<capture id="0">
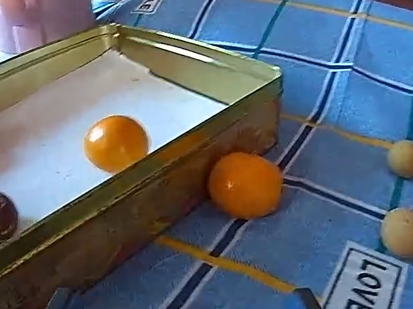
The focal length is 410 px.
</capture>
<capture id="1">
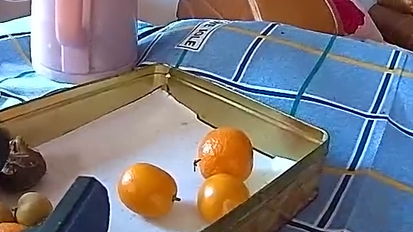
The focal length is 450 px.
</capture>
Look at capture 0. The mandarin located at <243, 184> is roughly 0.041 m across.
